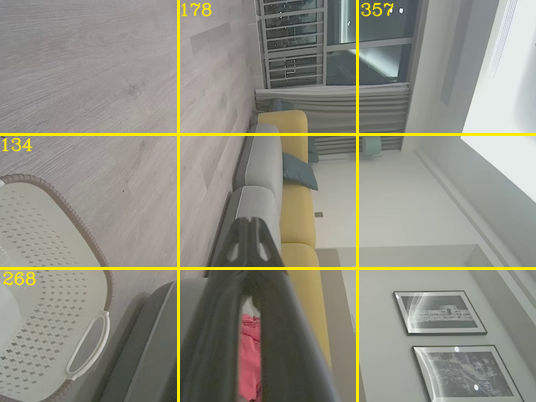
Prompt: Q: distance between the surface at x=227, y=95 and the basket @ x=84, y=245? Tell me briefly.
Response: They're about 1.92 m apart.

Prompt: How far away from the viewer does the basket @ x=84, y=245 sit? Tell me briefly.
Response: Approximately 0.46 m.

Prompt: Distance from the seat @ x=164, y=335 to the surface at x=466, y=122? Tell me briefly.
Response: The distance is about 3.89 m.

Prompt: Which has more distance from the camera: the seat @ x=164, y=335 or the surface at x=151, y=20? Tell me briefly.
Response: I think the surface at x=151, y=20.

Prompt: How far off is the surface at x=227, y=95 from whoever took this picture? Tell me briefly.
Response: About 2.14 m from the camera.

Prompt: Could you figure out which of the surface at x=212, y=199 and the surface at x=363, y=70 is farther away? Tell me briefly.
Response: That's the surface at x=363, y=70.

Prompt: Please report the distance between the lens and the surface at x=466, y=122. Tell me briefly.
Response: The surface at x=466, y=122 sits about 3.24 m away.

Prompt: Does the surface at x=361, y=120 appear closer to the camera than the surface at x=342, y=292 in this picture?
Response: No.

